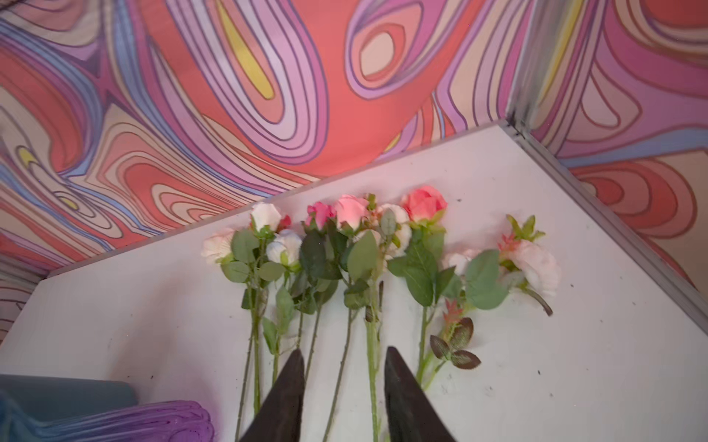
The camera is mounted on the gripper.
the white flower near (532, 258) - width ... 3.8 cm.
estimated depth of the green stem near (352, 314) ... 35.9 cm.
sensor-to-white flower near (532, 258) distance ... 27.6 cm.
